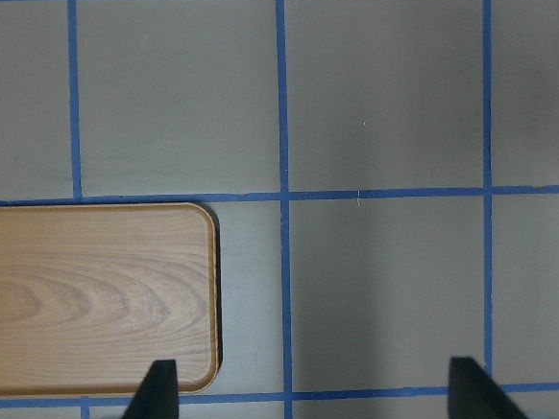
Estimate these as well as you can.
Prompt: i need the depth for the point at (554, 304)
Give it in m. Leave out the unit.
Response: 0.540

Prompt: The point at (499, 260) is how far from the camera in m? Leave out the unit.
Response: 0.536

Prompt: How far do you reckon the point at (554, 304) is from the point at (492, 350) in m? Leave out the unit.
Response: 0.094

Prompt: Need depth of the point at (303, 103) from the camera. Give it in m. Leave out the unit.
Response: 0.526

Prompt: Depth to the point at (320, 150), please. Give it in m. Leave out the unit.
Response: 0.528

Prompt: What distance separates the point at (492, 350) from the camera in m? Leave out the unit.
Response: 0.540

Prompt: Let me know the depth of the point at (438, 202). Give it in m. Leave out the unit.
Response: 0.533

